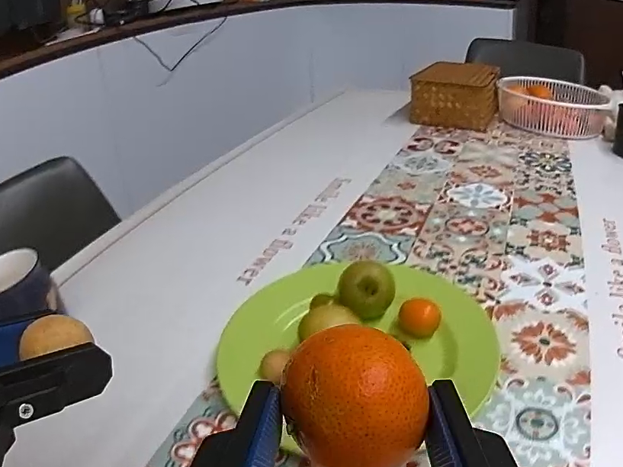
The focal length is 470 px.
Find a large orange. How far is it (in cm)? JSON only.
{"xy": [355, 400], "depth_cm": 9.7}
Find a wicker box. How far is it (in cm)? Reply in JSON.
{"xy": [453, 94], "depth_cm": 84.6}
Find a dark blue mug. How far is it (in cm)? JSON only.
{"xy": [0, 301], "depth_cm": 31.8}
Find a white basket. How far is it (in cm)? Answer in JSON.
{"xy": [576, 111], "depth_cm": 79.7}
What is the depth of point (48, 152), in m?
0.92
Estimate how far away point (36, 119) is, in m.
0.86
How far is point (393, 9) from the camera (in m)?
1.77
